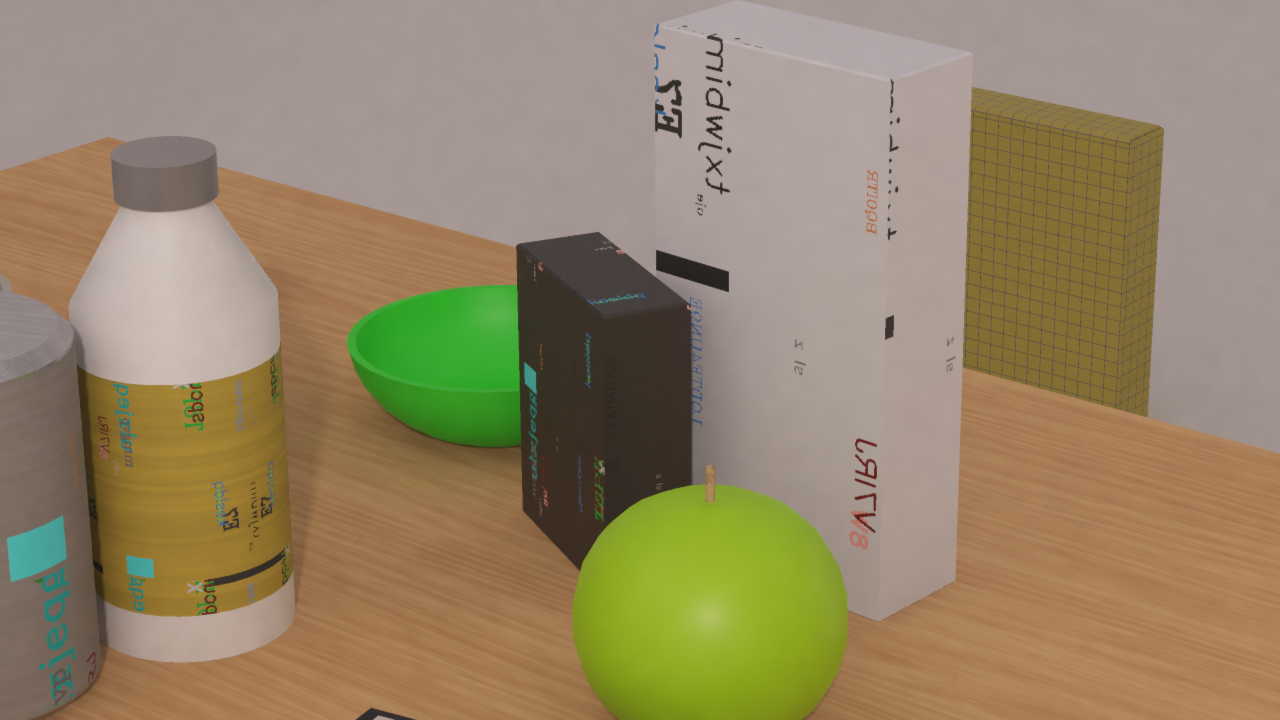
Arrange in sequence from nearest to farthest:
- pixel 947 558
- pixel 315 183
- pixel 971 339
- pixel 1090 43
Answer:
pixel 947 558 < pixel 971 339 < pixel 315 183 < pixel 1090 43

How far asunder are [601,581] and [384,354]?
0.886ft

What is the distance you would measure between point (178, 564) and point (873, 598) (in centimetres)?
20.6

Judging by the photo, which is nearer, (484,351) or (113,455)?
(113,455)

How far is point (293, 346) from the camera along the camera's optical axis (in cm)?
113.1

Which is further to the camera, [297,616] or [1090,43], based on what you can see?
[1090,43]

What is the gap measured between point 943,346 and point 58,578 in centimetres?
26.6

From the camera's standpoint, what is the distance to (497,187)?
3446 mm

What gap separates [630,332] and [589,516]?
0.07 meters

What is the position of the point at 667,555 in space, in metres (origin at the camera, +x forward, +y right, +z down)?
(0.811, 0.007, 0.052)

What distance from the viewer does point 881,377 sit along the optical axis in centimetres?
88.5

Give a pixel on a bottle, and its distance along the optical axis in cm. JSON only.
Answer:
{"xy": [182, 418], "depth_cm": 86.6}

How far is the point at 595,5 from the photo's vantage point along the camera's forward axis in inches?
164.51

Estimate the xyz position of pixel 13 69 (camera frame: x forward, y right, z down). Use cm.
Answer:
(390.9, -80.5, -37.3)

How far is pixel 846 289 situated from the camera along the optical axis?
34.83 inches

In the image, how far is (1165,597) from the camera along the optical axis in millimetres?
929

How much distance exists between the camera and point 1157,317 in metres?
3.04

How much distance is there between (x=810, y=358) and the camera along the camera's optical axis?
90.2 cm
